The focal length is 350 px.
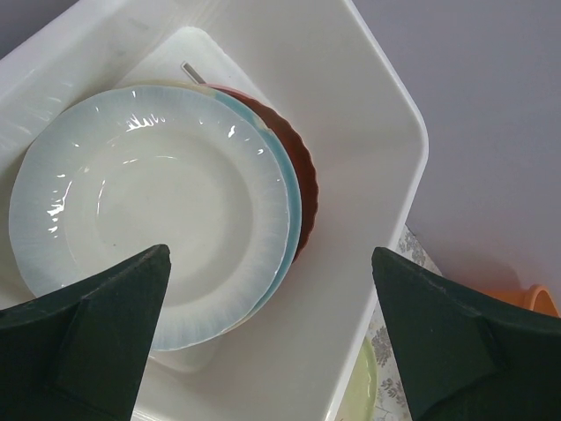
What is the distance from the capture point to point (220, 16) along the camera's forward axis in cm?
35.1

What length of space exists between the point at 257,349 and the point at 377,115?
0.869 feet

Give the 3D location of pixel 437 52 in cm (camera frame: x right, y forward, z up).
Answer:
(17.2, 38.1, 17.3)

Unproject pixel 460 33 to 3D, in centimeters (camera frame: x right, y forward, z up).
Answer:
(18.4, 35.6, 18.1)

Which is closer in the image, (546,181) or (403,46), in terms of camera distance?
(403,46)

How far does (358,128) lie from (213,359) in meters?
0.288

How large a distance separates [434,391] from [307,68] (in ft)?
1.089

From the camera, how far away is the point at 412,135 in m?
0.361

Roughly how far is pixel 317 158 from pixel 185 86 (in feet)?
0.715

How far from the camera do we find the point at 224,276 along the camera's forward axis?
0.276 meters

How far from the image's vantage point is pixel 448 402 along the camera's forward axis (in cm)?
8.7

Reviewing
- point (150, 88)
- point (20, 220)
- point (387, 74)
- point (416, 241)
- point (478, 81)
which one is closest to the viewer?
point (20, 220)

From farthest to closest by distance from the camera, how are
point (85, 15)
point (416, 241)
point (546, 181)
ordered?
point (416, 241) > point (546, 181) > point (85, 15)

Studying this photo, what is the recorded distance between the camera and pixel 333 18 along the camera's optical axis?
30.7 cm

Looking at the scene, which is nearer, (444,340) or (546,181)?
(444,340)

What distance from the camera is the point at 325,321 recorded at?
0.290 metres

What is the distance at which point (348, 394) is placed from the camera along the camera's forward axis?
43.3cm

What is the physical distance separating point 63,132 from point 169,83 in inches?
3.46

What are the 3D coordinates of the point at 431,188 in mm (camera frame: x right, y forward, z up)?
(238, 547, 35)

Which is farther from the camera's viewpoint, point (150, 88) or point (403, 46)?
point (403, 46)

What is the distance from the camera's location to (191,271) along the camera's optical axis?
27.0 cm

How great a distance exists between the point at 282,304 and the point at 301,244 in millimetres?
62

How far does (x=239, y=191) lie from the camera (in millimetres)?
288
